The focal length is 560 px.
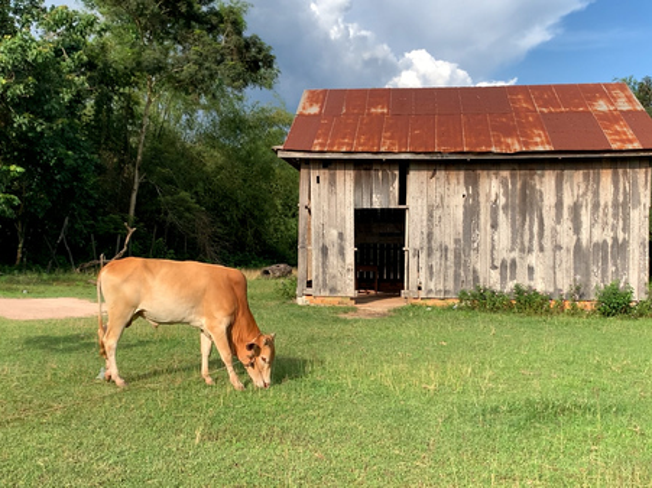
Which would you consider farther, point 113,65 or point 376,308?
point 113,65

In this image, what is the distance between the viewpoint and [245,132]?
28017mm

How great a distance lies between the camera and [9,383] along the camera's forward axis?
6.01 metres

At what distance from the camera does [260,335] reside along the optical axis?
631cm

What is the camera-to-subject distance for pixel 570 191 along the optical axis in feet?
43.6

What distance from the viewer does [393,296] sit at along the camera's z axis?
16258 mm

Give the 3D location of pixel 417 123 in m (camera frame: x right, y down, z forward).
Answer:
(2.35, -3.12, 14.58)

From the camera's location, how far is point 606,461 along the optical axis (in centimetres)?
424

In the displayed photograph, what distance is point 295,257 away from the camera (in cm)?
2959

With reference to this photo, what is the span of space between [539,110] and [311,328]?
8.90 metres

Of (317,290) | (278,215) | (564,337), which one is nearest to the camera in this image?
(564,337)

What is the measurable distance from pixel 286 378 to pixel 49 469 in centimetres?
299

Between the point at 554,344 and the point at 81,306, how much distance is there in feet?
31.9

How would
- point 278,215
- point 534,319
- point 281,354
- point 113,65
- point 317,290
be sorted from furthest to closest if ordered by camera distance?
point 278,215
point 113,65
point 317,290
point 534,319
point 281,354

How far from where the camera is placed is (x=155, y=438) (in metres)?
4.54

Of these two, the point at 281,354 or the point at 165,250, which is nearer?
the point at 281,354

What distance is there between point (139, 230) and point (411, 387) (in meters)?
20.9

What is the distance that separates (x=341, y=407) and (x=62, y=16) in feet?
60.0

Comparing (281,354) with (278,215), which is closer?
(281,354)

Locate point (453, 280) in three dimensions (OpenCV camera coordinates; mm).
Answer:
(3053, 886, 13552)

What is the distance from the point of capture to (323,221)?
45.4ft

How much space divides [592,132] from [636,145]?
107cm

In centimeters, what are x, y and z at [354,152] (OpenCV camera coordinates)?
(68, -217, 1333)
